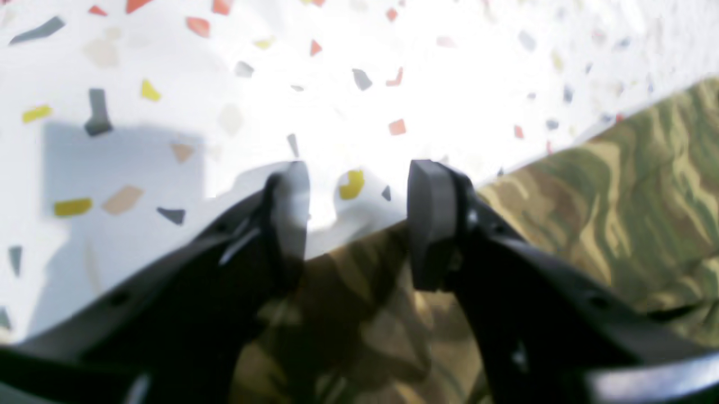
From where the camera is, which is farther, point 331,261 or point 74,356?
point 331,261

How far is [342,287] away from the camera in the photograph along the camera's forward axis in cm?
12.8

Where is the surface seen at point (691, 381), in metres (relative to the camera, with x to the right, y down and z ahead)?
(0.046, 0.025, 0.042)

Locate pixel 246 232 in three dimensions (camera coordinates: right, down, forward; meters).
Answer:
(-0.032, 0.007, 0.082)

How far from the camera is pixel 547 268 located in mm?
65

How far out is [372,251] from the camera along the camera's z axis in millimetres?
133

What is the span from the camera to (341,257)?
5.15 inches

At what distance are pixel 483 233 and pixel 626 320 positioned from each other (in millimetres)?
34

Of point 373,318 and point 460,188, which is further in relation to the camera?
point 373,318

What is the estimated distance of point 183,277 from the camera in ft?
0.207

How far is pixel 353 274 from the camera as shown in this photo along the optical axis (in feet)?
0.427

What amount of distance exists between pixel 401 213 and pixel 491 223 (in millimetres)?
62

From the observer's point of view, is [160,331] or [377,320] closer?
[160,331]

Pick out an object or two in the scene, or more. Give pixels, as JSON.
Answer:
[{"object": "T-shirt", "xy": [618, 213]}, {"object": "speckled white desk", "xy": [169, 84]}]

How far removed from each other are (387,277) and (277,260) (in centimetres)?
5.5

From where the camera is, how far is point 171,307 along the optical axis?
0.198ft

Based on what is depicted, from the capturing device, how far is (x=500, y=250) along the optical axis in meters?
0.075

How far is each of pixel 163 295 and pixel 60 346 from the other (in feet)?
0.050
